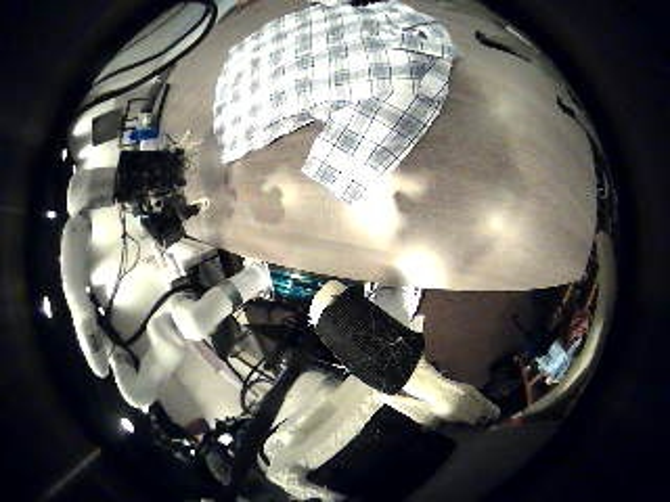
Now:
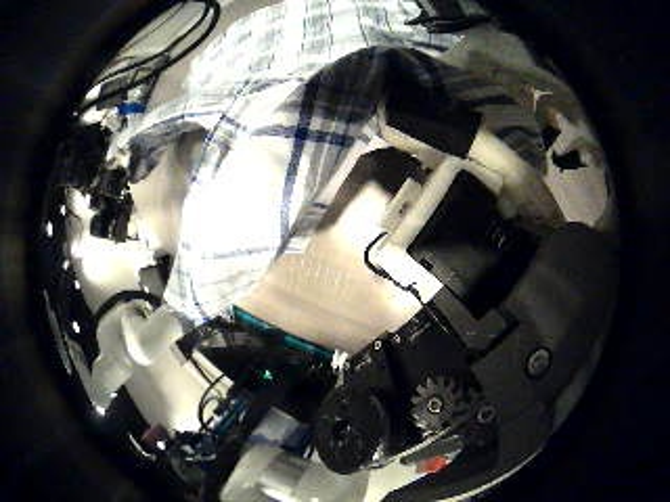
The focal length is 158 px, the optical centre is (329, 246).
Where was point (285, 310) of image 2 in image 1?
[325, 254]
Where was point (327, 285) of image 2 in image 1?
[352, 225]
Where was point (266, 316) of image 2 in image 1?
[310, 265]
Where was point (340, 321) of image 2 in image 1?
[363, 250]
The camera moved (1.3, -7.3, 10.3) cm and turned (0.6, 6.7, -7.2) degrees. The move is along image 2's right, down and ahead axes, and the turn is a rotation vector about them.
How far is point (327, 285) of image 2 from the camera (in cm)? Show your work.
Match in image 1: (352, 225)
Lens distortion: small
Without the rotation = (352, 225) rotated by (-0.6, -6.7, 7.2) degrees = (336, 229)
Shift in y = 229 − 285 = -56 px
Pixels from centre = 229 − 246 = -17 px
Depth = (focal length × move down − pixels from centre × move ahead) ÷ shift = (158 × (-7.3) − (-17) × 10.3) ÷ (-56) = (-1153.4 − (-175.1)) ÷ (-56) = -978.3 ÷ (-56) = 17.5 cm
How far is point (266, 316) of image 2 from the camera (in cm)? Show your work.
Match in image 1: (310, 265)
Lens distortion: too large to triangulate
Depth ≈ 22.4 cm
